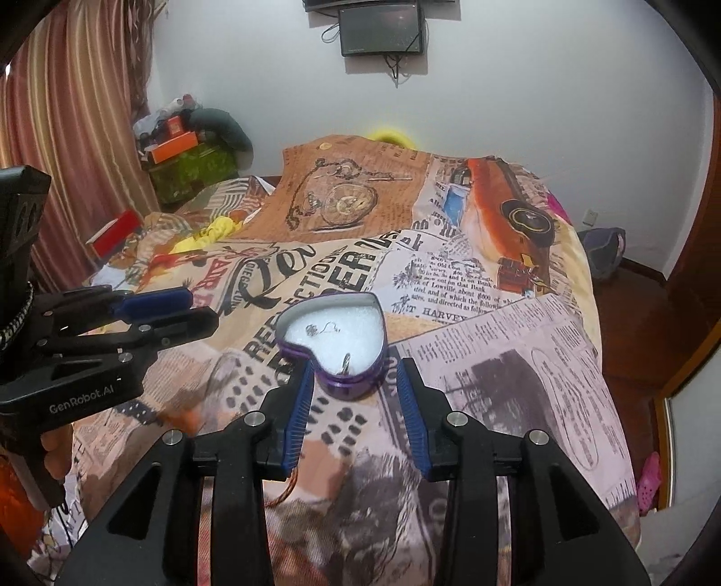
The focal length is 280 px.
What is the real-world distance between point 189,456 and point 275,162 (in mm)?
1829

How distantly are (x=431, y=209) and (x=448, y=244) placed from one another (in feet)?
0.408

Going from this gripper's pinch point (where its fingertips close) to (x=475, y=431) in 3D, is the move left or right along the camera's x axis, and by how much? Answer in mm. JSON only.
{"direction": "right", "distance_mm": 36}

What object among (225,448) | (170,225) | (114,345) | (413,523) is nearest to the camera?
(225,448)

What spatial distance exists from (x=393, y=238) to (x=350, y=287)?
0.140 m

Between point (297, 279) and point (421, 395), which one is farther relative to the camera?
point (297, 279)

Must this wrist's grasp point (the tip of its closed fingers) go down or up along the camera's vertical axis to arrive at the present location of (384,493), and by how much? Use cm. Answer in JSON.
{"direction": "down", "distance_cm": 9.0}

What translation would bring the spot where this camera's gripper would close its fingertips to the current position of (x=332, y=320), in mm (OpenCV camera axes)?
(-18, -16, 129)

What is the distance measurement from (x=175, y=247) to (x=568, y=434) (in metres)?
0.801

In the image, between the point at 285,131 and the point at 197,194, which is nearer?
the point at 197,194

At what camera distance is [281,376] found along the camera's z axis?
0.772ft

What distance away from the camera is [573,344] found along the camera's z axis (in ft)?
0.743

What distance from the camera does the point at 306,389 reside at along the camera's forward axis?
100 millimetres

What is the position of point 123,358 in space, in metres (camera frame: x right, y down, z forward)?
(-0.093, 0.025, 0.084)

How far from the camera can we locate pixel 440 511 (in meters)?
0.130

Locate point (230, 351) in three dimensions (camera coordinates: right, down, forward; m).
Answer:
(-0.116, 0.052, 0.248)

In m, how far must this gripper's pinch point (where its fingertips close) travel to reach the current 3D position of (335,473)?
0.091

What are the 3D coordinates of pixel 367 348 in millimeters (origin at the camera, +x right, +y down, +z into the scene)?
(13, 41, 225)

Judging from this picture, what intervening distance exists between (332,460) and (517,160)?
1.518 m

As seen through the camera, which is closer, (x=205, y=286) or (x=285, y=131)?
(x=205, y=286)

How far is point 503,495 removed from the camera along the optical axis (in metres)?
0.130

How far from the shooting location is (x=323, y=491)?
5.93 inches

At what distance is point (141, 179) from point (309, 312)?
6.176 ft

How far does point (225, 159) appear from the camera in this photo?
4.928ft

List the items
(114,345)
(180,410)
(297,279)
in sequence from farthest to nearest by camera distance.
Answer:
(297,279) → (180,410) → (114,345)

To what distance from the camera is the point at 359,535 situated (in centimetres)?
11.7

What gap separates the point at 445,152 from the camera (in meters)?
1.241
